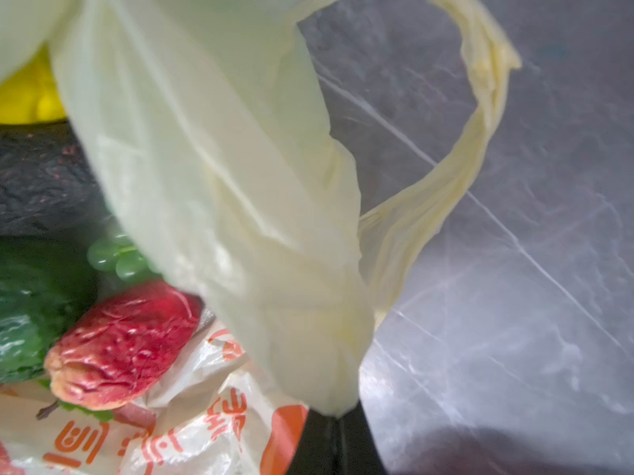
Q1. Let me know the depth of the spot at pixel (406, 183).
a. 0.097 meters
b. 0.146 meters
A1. b

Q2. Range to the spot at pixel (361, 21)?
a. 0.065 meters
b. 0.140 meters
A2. b

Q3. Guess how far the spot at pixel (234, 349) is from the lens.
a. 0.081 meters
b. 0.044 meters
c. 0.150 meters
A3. c

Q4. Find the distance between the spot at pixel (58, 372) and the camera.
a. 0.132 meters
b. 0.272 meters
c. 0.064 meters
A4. a

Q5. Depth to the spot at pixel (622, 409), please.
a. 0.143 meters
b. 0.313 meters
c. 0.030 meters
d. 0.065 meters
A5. a

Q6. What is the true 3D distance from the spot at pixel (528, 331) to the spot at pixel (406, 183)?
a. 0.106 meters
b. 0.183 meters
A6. a

